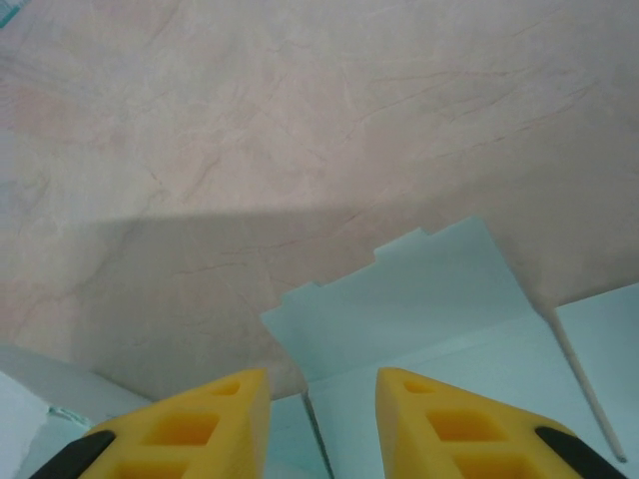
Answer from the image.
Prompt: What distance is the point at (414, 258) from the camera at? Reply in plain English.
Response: The distance between the lens and the point at (414, 258) is 14.2 cm.

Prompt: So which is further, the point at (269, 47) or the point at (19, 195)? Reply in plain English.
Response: Of the point at (269, 47) and the point at (19, 195), the more remote from the camera is the point at (19, 195).

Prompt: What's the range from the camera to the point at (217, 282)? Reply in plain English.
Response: The camera is separated from the point at (217, 282) by 22.1 cm.

